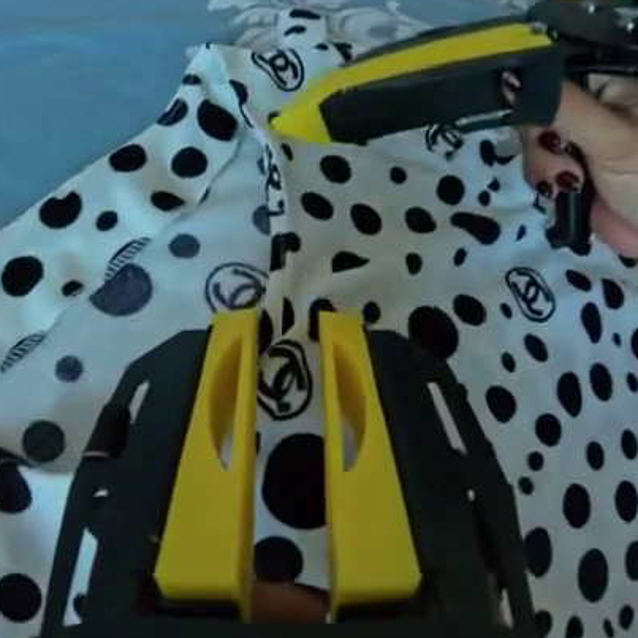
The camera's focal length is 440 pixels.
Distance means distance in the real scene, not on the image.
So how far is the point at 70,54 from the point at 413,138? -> Estimated: 26.8 cm.
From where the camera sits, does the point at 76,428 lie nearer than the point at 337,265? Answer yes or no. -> yes
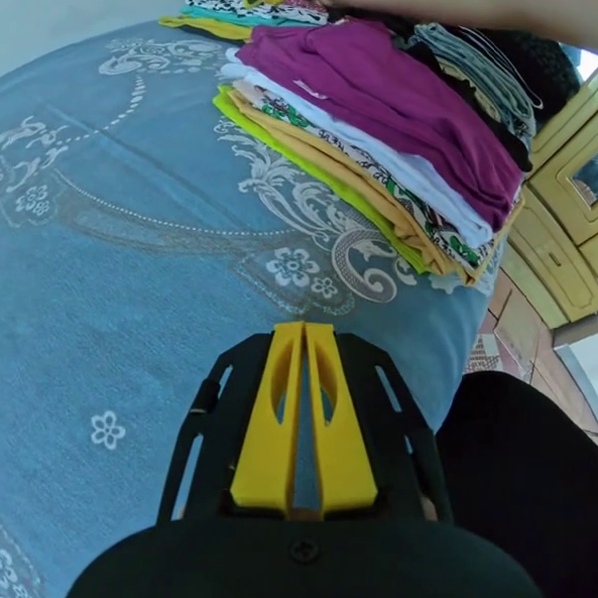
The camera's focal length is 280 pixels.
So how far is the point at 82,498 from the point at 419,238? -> Estimated: 39.5 cm.
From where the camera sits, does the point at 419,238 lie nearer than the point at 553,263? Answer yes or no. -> yes
